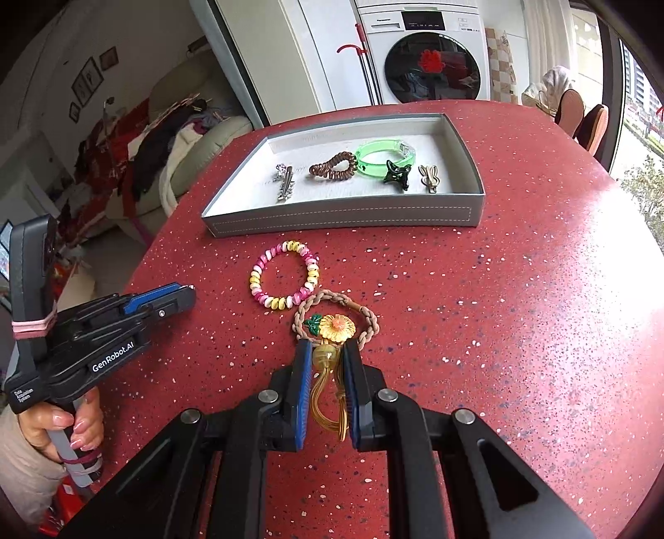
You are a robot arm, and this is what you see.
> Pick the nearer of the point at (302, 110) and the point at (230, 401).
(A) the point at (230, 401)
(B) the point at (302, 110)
A
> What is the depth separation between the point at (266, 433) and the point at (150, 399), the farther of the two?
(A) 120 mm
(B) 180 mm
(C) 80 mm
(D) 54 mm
A
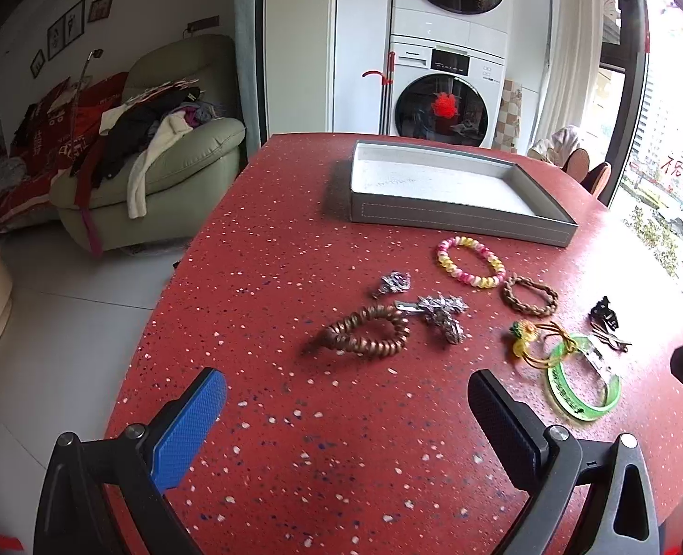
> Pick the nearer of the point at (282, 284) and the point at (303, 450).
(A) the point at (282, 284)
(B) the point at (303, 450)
B
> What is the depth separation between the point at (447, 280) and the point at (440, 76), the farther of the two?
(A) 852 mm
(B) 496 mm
A
